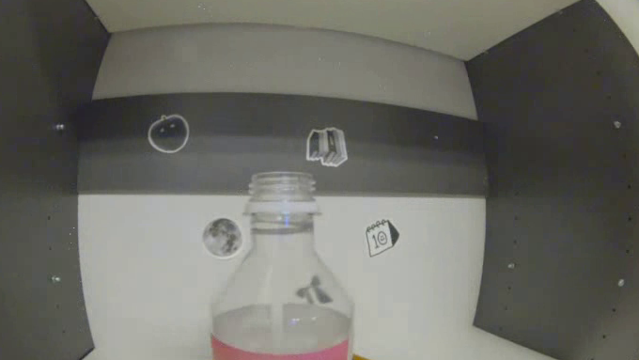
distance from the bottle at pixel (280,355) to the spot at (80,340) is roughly 0.288 m
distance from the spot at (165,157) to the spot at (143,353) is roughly 0.255 m
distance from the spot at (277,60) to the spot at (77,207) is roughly 0.295 m
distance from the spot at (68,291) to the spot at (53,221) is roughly 0.086 m
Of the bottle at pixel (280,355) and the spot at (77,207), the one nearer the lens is the bottle at pixel (280,355).
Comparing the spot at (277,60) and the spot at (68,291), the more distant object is the spot at (277,60).
